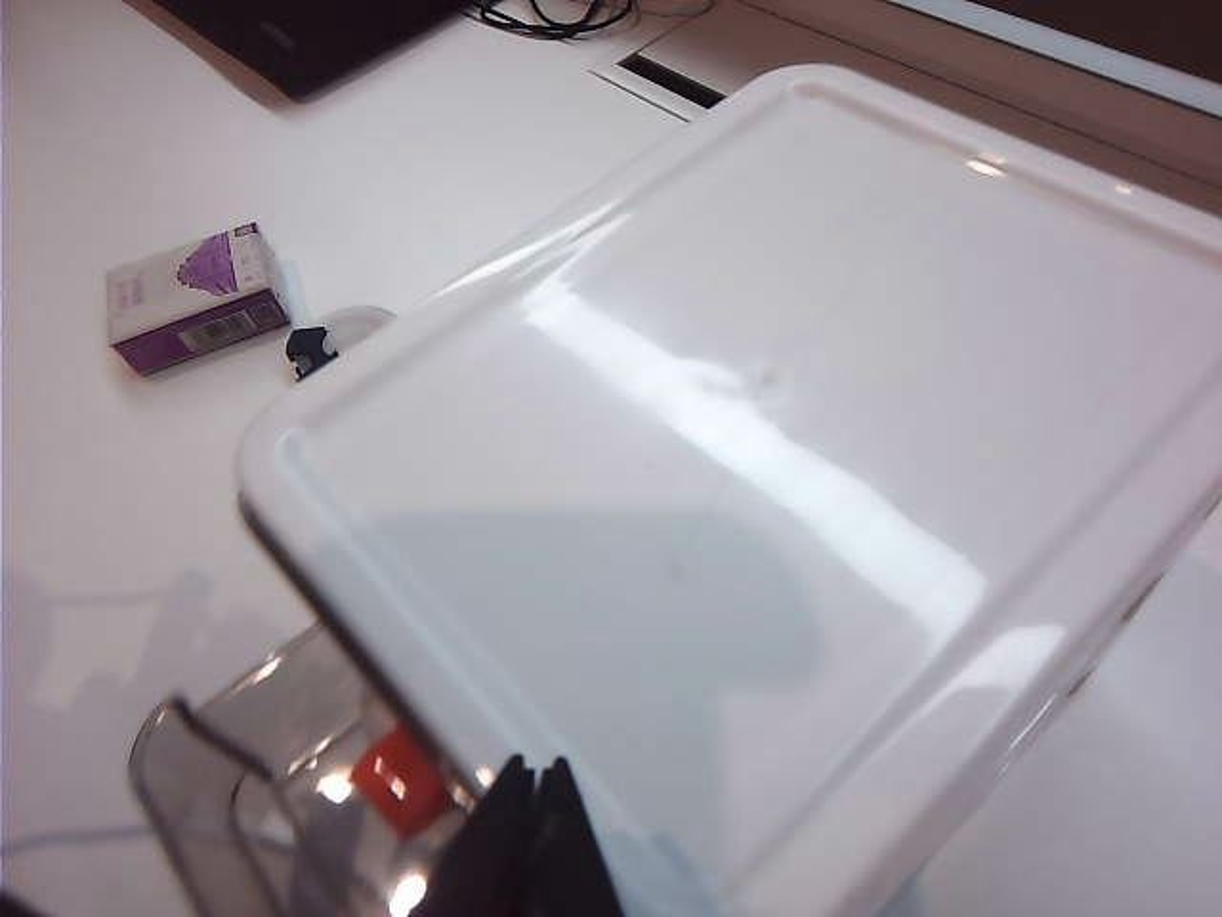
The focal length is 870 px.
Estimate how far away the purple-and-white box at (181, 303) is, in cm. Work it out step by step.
Physical span ≈ 7.6 cm
Edge pixels: (109, 328), (275, 272)
Span in pixels = √((275 - 109)² + (328 - 272)²) = 175 px
Depth = focal length · physical span / span in pixels = 870 · 7.6 / 175 = 37.8 cm
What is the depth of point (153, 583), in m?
0.341
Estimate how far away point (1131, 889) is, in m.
0.236
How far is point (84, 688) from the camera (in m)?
0.318
